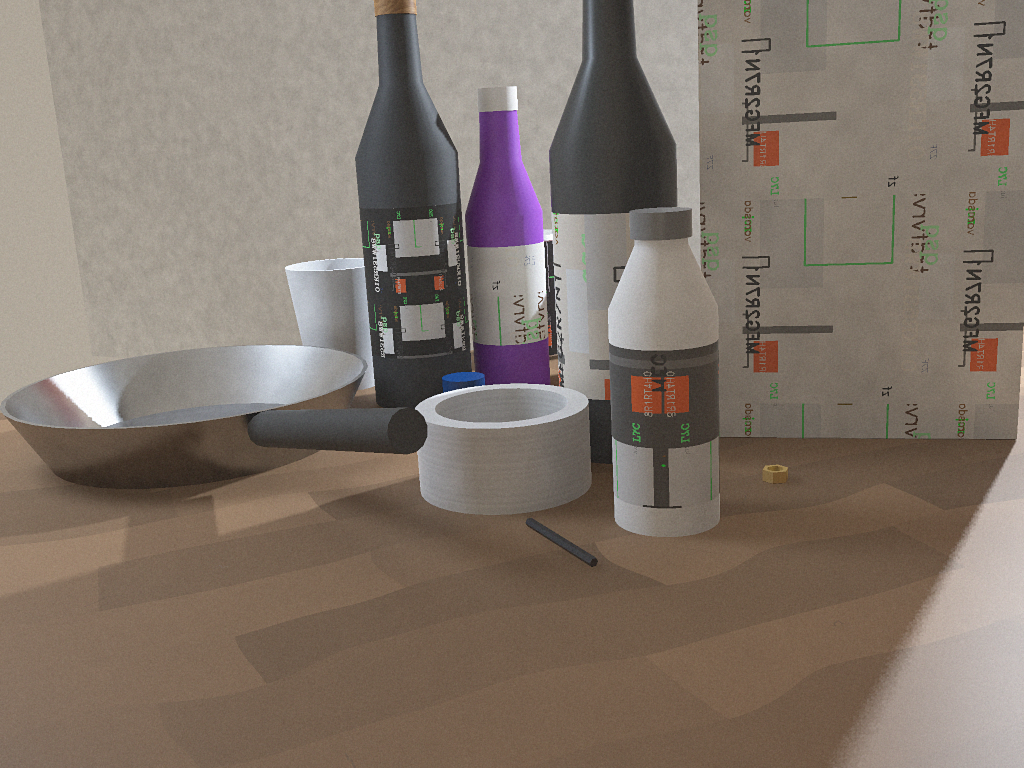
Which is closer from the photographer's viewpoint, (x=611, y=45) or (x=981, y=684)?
(x=981, y=684)

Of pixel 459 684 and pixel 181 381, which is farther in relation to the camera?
pixel 181 381

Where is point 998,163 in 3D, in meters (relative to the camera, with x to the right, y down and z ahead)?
(0.279, -0.127, 0.603)

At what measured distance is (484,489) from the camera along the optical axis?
559 millimetres

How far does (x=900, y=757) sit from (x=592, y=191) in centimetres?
36.0

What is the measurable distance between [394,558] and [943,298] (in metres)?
0.362

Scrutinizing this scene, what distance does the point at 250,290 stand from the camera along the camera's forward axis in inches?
205.20

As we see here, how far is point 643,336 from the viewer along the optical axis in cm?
49.8

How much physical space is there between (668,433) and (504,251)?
0.318m

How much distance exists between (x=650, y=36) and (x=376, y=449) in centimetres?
373.9

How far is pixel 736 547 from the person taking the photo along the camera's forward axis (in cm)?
50.2

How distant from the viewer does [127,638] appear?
443 mm

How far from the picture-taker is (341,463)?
666 millimetres

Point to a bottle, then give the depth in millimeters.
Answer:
[664,383], 500 millimeters

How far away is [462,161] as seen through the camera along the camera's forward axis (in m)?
4.461

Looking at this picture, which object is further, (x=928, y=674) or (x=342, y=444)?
(x=342, y=444)

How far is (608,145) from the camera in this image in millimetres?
592

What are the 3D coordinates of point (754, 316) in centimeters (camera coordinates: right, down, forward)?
(15.1, -4.2, 65.2)
